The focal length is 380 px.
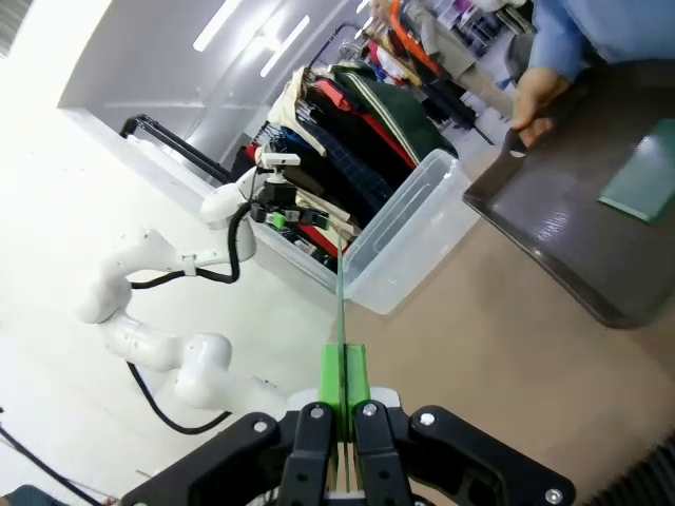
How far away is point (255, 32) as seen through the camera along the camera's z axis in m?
3.550

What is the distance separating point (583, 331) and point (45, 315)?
2.539 metres

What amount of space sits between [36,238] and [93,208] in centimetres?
49.1

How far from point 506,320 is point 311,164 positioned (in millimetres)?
1564

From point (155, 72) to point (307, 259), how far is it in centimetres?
187.8

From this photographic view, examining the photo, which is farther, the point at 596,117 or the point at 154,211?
the point at 154,211

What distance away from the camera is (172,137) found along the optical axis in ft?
6.855

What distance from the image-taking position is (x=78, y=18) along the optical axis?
4.884 feet

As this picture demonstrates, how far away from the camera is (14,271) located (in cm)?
178.8

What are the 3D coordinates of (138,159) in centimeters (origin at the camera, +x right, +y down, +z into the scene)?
(-110.8, -56.3, 187.3)

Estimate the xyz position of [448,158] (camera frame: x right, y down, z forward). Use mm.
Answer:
(204, -189, 669)

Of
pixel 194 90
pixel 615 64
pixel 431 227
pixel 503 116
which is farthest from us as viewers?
pixel 194 90

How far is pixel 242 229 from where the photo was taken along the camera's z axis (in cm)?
83.5

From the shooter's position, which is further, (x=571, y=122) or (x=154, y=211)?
(x=154, y=211)

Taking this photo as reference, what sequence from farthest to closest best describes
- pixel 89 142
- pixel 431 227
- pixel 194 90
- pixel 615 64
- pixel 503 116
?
pixel 194 90, pixel 503 116, pixel 89 142, pixel 431 227, pixel 615 64

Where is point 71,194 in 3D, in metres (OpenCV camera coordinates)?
(-1.479, -0.369, 1.732)

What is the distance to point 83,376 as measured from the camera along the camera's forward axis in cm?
188.8

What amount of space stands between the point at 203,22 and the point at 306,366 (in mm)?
2707

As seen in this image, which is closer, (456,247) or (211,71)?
(456,247)

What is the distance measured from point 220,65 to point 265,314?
2802mm

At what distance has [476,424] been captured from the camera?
356mm

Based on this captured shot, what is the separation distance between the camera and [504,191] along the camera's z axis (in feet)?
1.593

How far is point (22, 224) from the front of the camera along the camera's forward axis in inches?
67.97
